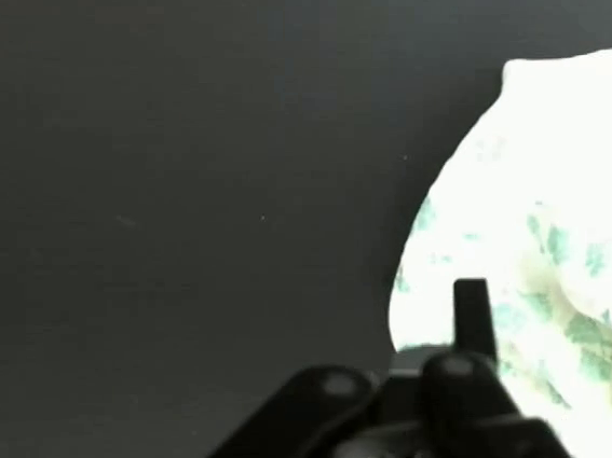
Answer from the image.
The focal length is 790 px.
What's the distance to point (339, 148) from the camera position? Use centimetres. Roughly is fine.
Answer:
Approximately 32 cm.
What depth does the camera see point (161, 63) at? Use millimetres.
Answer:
Approximately 331 mm.
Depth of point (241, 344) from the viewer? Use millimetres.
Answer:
Approximately 364 mm.
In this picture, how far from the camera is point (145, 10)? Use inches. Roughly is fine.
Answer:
Approximately 13 in.
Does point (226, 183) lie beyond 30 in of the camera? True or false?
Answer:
False.
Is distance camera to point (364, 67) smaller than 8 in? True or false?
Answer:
False.
